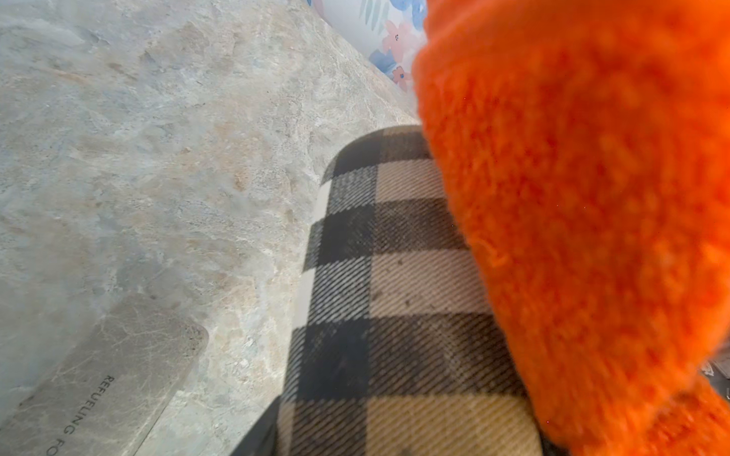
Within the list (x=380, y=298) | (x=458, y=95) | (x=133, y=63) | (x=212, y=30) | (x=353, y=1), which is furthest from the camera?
(x=353, y=1)

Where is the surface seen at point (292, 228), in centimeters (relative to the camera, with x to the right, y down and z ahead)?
(-7.6, 0.0, 38.3)

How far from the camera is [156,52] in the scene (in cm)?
43.6

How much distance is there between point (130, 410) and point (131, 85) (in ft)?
1.045

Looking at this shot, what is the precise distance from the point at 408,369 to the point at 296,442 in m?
0.028

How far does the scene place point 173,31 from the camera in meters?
0.463

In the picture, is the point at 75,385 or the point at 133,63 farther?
the point at 133,63

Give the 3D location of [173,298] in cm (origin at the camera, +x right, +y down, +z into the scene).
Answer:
(-15.6, 5.4, 30.6)

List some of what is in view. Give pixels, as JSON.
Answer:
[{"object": "clear printed strip", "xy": [85, 406]}, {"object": "orange cloth", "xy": [608, 170]}]

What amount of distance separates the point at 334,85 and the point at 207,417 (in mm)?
445

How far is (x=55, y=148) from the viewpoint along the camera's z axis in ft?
1.090

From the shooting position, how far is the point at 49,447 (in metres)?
0.213

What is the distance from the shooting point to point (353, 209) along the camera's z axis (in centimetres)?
9.8

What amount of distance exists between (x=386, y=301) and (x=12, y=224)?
0.343m

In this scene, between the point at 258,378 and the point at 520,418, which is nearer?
the point at 520,418

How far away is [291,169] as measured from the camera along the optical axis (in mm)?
425

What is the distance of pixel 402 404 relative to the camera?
0.071 meters

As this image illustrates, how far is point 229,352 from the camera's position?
300 mm
